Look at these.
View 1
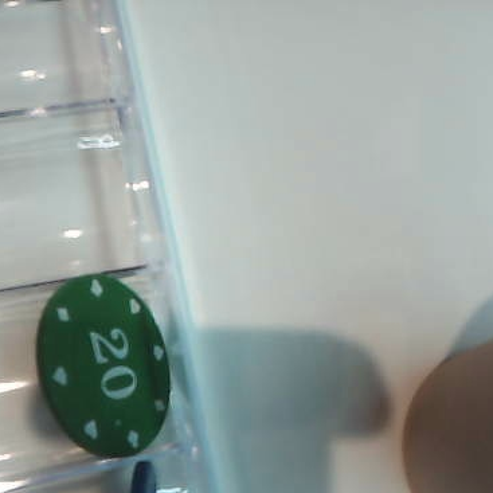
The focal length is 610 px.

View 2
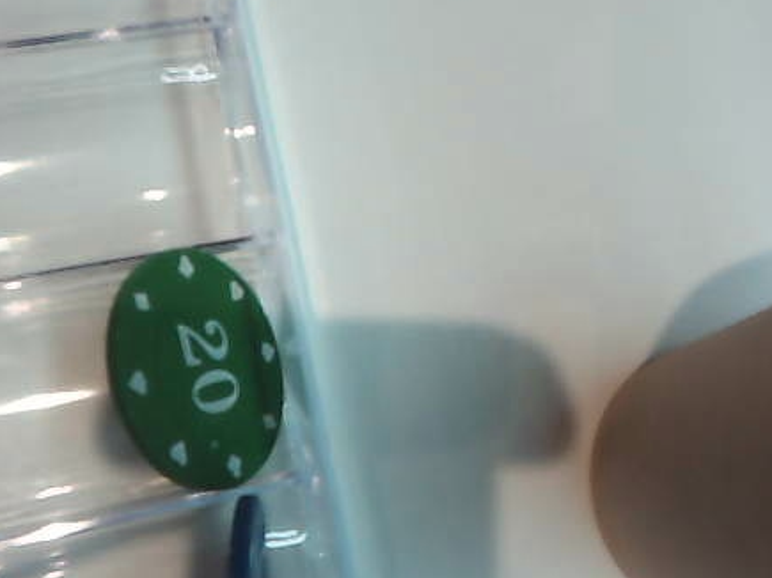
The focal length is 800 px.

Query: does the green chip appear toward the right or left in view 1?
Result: left
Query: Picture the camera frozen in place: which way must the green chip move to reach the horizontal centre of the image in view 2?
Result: right
